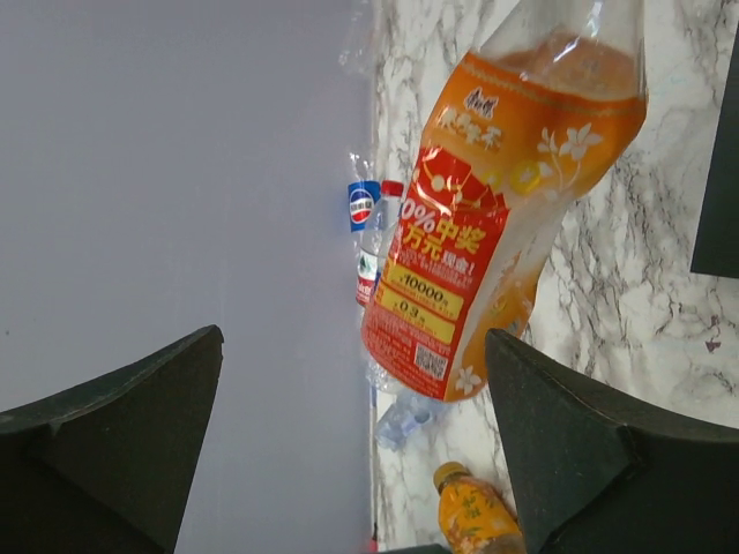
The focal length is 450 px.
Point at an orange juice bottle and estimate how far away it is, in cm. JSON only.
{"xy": [539, 109], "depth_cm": 13.3}
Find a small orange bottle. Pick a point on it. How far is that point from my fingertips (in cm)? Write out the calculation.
Where the fingertips would meet: at (352, 340), depth ≈ 14.9 cm
Small orange bottle: at (476, 522), depth ≈ 42.5 cm
Ahead = object depth - fingertip depth = 42.5 - 14.9 = 27.6 cm
Right of the fingertips ≈ 10.4 cm
Down from the fingertips ≈ 20.8 cm
Distance = √(ahead² + right² + down²) = √(27.6² + 10.4² + 20.8²) = 36.1 cm
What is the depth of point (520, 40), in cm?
13.8
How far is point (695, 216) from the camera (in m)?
0.310
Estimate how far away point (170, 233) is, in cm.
63.2
